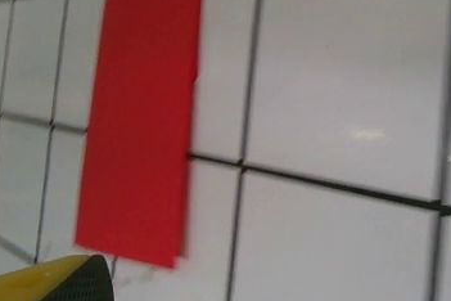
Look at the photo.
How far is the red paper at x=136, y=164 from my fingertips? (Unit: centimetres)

Around 22.5cm.

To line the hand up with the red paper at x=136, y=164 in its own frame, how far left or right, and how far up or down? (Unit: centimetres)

Left 9.9cm, down 9.7cm.

